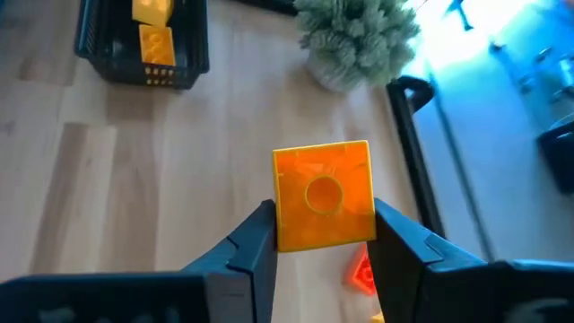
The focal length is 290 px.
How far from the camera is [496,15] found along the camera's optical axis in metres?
2.838

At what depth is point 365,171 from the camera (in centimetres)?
9.2

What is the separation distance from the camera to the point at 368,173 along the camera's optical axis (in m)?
0.092

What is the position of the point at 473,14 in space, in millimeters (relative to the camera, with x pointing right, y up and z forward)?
(1667, 1353, 2657)

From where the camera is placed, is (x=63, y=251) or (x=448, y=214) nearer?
(x=63, y=251)

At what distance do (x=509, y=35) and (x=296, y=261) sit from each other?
137.39 inches

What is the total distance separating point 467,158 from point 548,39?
227.9 centimetres

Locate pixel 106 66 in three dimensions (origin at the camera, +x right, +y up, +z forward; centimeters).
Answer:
(-17.3, 8.8, 26.8)

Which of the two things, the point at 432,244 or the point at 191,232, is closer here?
the point at 432,244

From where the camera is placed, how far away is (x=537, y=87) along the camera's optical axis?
257.7cm

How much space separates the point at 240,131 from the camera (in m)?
0.341

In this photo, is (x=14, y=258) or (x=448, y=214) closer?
(x=14, y=258)

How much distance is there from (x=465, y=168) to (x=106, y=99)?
198.7 centimetres

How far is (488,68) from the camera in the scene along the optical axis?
241.9 centimetres

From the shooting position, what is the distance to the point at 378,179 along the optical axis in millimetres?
392

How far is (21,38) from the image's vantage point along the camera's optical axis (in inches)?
11.25

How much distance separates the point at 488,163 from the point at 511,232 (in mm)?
452
